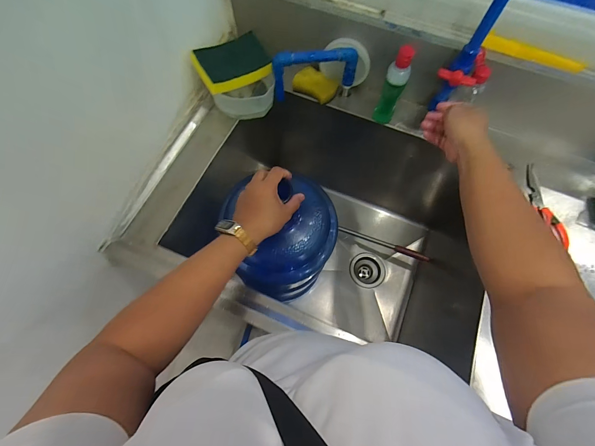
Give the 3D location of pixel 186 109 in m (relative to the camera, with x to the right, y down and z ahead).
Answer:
(-0.253, -0.259, 0.627)

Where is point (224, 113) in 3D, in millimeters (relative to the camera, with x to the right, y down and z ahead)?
(-173, -258, 652)

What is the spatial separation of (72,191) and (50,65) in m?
0.171

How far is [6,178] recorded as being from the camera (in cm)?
31.1

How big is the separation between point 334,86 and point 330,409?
0.644 m

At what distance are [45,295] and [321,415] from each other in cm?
46.3

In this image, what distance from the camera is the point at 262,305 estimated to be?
49.2 centimetres

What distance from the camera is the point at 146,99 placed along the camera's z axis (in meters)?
0.537

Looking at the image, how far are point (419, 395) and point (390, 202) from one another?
2.973ft

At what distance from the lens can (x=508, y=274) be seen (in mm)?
302

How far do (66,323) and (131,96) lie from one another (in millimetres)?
414

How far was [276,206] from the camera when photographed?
41.5cm

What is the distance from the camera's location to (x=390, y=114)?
624 millimetres

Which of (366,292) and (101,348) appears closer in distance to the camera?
(101,348)

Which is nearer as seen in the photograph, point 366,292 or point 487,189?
point 487,189

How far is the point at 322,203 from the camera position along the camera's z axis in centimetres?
55.4

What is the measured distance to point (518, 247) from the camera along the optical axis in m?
0.311

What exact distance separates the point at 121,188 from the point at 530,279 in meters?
0.632

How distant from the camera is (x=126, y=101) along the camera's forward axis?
495mm

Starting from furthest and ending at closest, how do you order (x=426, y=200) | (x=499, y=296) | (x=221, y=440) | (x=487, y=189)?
(x=426, y=200) → (x=487, y=189) → (x=499, y=296) → (x=221, y=440)

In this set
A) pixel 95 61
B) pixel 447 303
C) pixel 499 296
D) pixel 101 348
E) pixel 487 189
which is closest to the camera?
pixel 101 348

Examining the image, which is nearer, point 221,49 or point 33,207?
point 33,207

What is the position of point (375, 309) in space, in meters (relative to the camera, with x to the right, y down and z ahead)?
(0.241, 0.266, 0.849)
